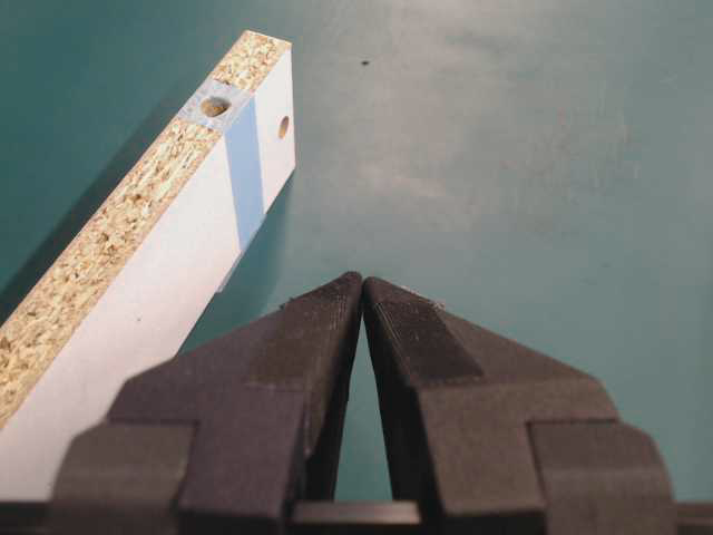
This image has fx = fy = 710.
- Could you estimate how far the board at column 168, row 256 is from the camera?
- 8.0 inches
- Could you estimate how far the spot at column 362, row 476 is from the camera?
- 8.3 inches
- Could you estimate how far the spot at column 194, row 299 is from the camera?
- 9.0 inches
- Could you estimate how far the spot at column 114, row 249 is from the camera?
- 7.2 inches
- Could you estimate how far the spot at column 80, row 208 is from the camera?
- 10.4 inches
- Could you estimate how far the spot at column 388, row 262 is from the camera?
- 10.0 inches
